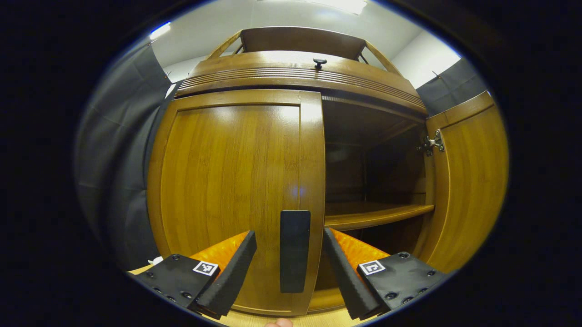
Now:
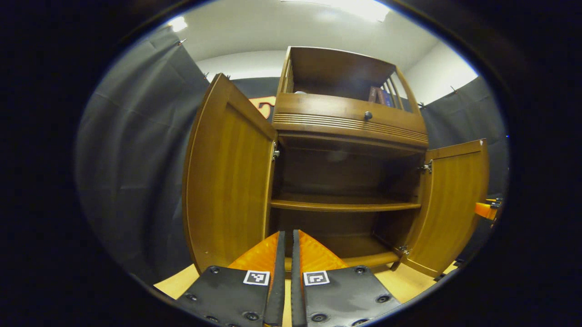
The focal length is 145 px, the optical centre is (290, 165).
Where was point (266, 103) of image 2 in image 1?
hidden
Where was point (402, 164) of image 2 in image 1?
[392, 149]
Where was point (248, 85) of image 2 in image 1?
hidden
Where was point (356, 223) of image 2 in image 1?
hidden
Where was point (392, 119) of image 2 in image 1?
[365, 72]
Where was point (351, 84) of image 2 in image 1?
hidden
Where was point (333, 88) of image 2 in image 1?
hidden
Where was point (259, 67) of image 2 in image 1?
hidden
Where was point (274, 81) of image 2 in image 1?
hidden
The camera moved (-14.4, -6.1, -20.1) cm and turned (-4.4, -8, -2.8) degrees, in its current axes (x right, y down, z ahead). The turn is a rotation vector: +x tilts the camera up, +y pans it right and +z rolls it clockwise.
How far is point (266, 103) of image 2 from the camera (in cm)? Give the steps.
Match in image 1: hidden, so can't triangulate
Depth ≈ 93.6 cm
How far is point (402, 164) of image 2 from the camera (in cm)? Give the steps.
Match in image 1: (392, 149)
Lens distortion: too large to triangulate
Depth ≈ 52.0 cm
